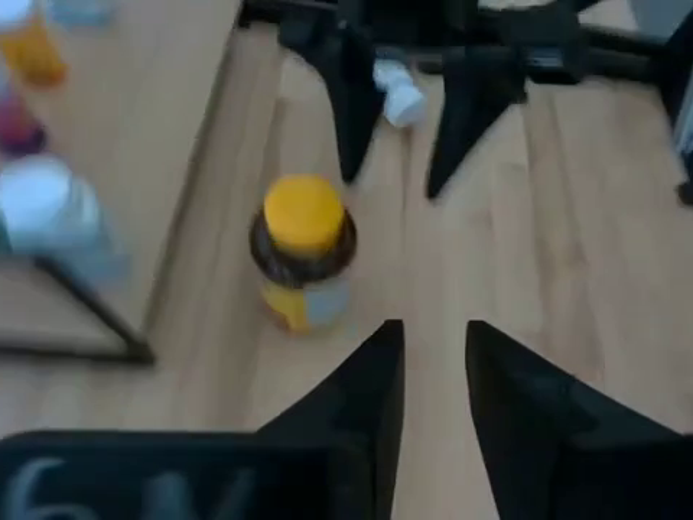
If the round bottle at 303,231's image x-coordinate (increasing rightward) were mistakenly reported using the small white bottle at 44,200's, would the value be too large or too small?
too small
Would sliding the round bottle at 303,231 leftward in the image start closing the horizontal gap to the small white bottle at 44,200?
yes
